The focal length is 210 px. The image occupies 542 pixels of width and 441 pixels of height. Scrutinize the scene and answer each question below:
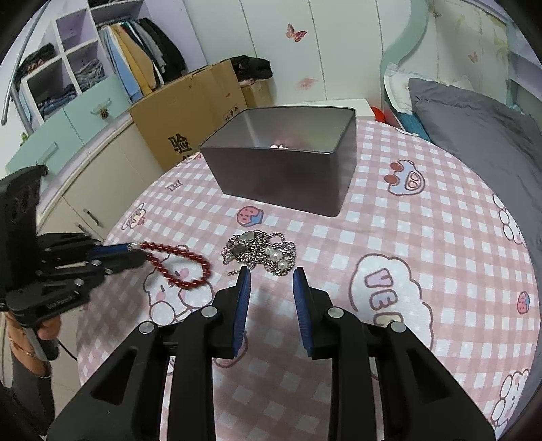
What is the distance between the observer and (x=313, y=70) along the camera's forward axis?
1038 millimetres

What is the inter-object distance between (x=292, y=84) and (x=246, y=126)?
122.9 centimetres

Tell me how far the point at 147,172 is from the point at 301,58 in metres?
1.11

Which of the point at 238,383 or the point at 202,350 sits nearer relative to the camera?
the point at 202,350

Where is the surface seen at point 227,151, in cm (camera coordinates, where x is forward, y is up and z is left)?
(18.3, 6.3, 3.9)

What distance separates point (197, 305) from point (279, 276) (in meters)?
0.07

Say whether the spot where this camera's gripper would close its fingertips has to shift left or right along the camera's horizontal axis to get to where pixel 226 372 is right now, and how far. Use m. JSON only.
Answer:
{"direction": "left", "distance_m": 0.032}

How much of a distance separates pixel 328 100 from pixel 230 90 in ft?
2.31

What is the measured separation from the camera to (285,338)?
12.7 cm

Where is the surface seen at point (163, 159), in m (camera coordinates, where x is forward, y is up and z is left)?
(0.940, 0.313, 0.545)

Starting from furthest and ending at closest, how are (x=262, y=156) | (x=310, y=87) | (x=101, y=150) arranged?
(x=310, y=87) → (x=101, y=150) → (x=262, y=156)

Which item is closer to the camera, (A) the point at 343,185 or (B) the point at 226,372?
(B) the point at 226,372

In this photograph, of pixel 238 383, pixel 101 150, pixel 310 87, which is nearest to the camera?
pixel 238 383

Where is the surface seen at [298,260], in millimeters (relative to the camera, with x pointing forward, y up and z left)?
(165, -31, -23)

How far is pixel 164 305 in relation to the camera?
165 mm

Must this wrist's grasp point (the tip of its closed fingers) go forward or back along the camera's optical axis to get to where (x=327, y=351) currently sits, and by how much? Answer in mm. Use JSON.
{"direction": "back", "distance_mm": 63}

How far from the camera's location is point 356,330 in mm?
66

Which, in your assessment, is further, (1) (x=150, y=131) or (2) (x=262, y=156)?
(1) (x=150, y=131)

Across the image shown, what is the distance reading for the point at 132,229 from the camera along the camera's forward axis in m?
0.25

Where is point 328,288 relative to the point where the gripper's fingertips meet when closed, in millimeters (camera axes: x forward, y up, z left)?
(14, -12, -41)

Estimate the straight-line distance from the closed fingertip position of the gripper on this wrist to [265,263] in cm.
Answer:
4.2

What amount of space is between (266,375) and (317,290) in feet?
0.25

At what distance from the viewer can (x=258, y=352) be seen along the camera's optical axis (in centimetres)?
12.4

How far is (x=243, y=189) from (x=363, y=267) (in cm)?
14.1

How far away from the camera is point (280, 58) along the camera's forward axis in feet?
3.33

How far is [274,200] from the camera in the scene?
207 millimetres

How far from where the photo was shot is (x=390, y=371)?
0.05 metres
